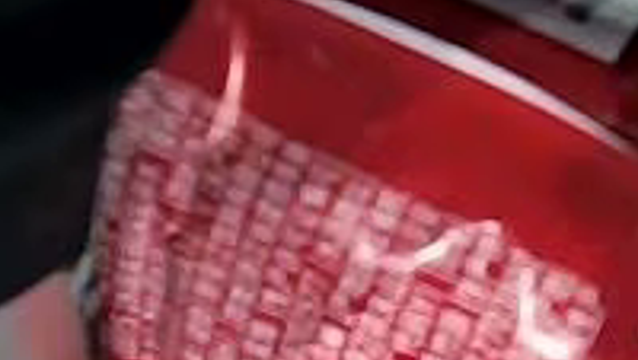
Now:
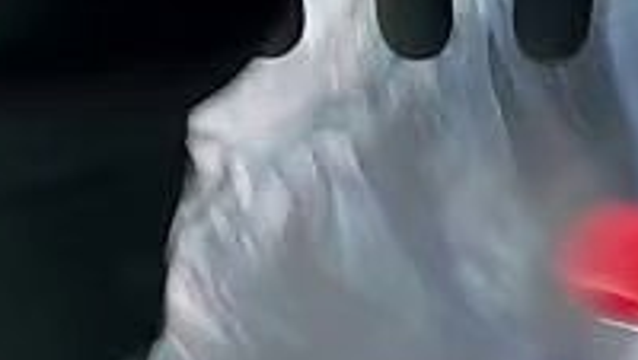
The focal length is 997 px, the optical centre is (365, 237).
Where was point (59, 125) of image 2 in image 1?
on the gripper
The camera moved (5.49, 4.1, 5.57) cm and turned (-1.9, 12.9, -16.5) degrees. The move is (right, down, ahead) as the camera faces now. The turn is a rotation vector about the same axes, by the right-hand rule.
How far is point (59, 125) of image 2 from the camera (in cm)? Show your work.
Same point in image 1: it moves with the camera, so can't triangulate
Estimated depth ~ 7.7 cm
